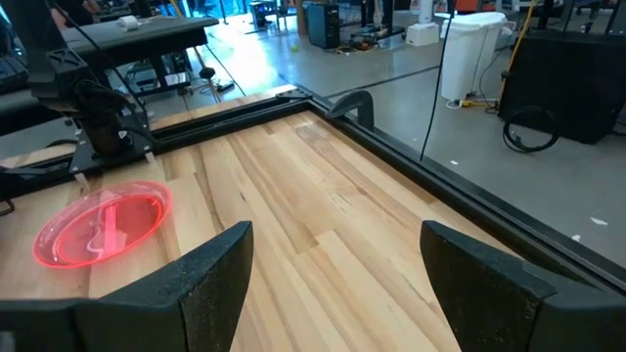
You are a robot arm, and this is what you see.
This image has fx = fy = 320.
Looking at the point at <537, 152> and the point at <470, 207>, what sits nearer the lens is the point at <470, 207>.
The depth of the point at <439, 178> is 1.3 ft.
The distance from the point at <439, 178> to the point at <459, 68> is 8.0 ft.
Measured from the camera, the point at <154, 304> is 0.2 ft away.
